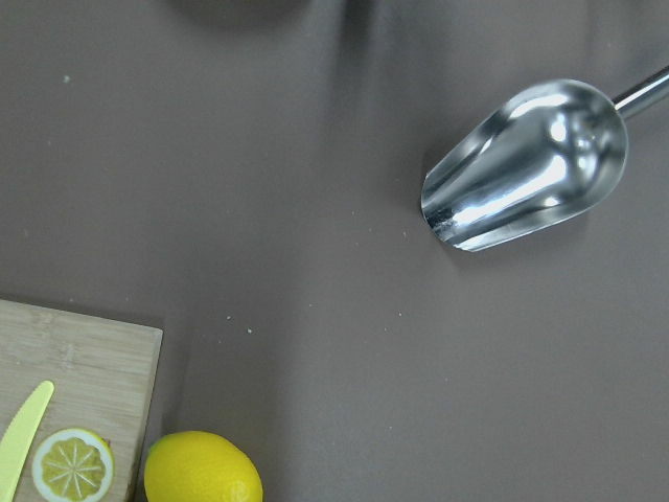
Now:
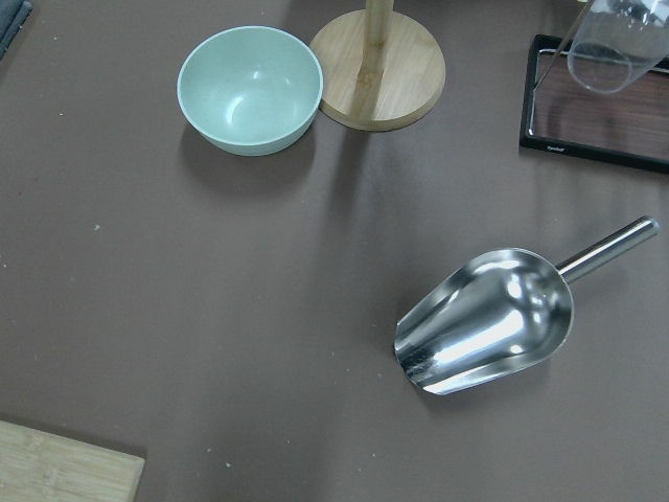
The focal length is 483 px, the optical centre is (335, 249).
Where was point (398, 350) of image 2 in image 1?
[425, 207]
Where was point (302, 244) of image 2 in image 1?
[310, 88]
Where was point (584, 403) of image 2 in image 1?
[623, 252]
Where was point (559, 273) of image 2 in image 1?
[616, 108]
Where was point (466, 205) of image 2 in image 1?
[504, 31]
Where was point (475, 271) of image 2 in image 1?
[513, 112]
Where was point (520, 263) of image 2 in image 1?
[568, 98]
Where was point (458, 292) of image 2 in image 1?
[492, 139]
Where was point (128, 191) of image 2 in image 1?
[95, 32]
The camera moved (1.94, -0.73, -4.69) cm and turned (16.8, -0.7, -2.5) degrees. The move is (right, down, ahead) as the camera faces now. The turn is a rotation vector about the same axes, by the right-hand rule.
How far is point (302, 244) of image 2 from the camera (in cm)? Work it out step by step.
Same point in image 1: (310, 88)
Lens distortion: small
With the camera's turn undone = (310, 88) rotated by (-16.8, 0.7, 2.5) degrees = (321, 234)
Parallax in x = 321 - 302 = 19 px
Pixels from centre = 321 - 335 = -14 px
Depth = (focal length · move right - pixels from centre · move ahead) / parallax = (483 · 1.94 - (-14) · (-4.69)) / 19 = (937.02 - 65.66) / 19 = 871.36 / 19 = 45.9 cm
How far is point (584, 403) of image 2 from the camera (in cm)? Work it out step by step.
Same point in image 1: (623, 252)
Lens distortion: small
With the camera's turn undone = (623, 252) rotated by (-16.8, 0.7, 2.5) degrees = (642, 412)
Parallax in x = 642 - 584 = 58 px
Pixels from centre = 642 - 335 = 307 px
Depth = (focal length · move right - pixels from centre · move ahead) / parallax = (483 · 1.94 - 307 · (-4.69)) / 58 = (937.02 - (-1439.83)) / 58 = 2376.85 / 58 = 41.0 cm
